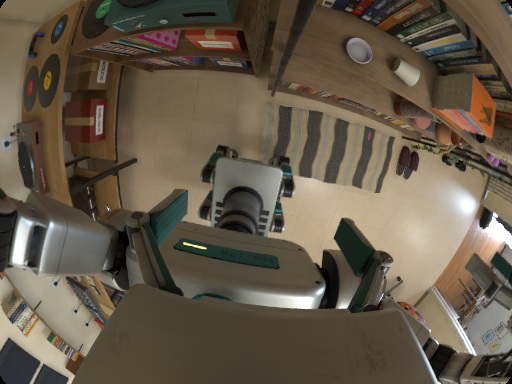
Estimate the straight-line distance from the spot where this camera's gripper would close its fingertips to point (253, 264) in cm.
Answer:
20.4

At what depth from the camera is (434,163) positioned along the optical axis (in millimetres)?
1275

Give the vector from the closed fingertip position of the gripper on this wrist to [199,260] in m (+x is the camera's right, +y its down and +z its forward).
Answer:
(-0.110, 0.101, 0.146)

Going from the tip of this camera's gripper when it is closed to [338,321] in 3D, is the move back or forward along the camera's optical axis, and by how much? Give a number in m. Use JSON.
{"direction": "back", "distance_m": 0.127}

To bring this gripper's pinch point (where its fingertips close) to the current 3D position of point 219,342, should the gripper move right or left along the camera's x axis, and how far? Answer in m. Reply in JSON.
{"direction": "left", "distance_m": 0.017}

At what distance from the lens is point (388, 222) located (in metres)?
1.539

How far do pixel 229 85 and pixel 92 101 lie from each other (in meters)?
0.961

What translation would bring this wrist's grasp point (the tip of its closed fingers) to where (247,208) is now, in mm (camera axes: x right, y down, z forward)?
(-40, 41, 549)

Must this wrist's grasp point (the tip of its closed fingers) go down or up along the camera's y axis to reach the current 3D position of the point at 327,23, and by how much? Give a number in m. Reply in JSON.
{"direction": "up", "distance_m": 0.436}

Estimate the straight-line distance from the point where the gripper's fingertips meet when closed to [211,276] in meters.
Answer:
0.179

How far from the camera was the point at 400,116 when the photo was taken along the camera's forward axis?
690 millimetres

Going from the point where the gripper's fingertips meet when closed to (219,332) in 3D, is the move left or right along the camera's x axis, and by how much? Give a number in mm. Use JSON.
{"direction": "left", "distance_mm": 17}

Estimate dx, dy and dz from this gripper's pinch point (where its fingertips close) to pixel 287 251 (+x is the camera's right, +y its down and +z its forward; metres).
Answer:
(0.067, 0.119, 0.262)

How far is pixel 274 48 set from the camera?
0.353 m

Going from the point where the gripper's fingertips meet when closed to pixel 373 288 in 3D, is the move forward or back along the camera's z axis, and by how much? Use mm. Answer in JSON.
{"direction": "back", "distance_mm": 90}

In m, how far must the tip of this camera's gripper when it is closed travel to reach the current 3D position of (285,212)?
1.393

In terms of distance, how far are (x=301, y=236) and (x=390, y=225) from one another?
94.6 centimetres

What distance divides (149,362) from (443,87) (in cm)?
71.4

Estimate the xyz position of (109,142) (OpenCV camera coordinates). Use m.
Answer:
(-1.060, -0.358, 1.057)

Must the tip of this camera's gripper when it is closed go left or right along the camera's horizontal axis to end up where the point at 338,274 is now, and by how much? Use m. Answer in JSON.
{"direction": "right", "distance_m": 0.157}
